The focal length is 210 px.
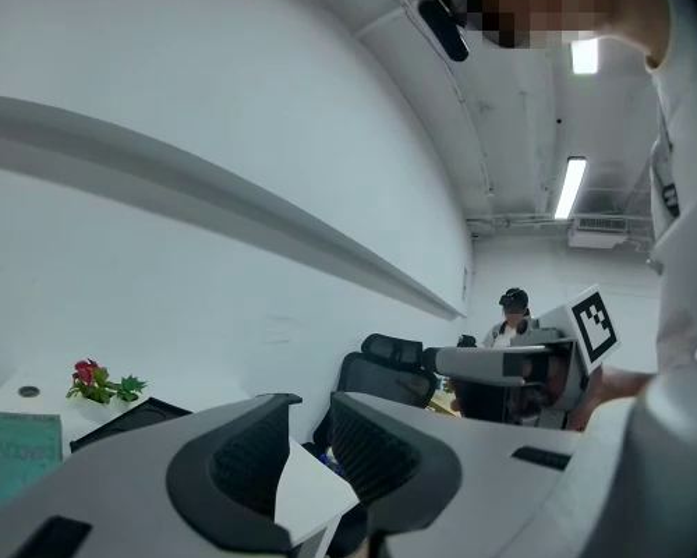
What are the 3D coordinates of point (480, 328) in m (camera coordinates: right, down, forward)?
(3.007, 1.063, 4.437)

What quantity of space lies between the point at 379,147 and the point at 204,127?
1.075 meters

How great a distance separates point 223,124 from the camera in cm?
47.7

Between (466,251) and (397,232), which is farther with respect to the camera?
(466,251)

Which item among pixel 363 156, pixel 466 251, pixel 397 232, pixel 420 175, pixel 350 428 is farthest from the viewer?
pixel 466 251

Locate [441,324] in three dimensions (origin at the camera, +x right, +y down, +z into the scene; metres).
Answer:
(1.398, 0.657, 3.056)

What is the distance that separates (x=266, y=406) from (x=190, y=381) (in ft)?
2.397

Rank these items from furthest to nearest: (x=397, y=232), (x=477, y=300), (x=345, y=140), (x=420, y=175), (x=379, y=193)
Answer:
(x=477, y=300) > (x=420, y=175) > (x=397, y=232) > (x=379, y=193) > (x=345, y=140)

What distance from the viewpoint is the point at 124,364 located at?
376 millimetres

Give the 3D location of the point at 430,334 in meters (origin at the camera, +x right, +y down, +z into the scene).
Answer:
(1.063, 0.692, 2.633)

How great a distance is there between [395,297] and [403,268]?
1.125 feet

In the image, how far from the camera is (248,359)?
28.59 inches

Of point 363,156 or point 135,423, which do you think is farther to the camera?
point 363,156

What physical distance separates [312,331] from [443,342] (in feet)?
9.955

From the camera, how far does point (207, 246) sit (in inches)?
23.33

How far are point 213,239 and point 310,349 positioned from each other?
67.3cm

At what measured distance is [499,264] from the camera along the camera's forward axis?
174.05 inches

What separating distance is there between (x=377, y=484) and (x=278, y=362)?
885mm

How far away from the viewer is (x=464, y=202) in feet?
11.353

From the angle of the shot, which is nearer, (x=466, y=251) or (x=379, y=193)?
(x=379, y=193)

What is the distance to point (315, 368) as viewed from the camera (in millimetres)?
1026

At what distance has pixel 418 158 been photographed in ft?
5.984

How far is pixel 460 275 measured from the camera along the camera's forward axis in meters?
3.397
